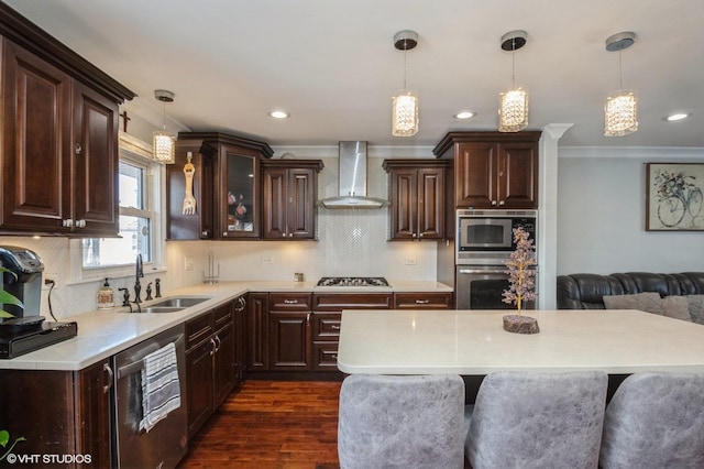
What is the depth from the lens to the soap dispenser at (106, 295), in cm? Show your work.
Opposite edges: (105, 277), (105, 308)
True size across the line of sight ≈ 21.3 cm
Size in the image = 308 - 277 = 31 px
Focal length ≈ 340 px
Depth = focal length · true size / size in the image = 340 · 21.3 / 31 = 233.6 cm
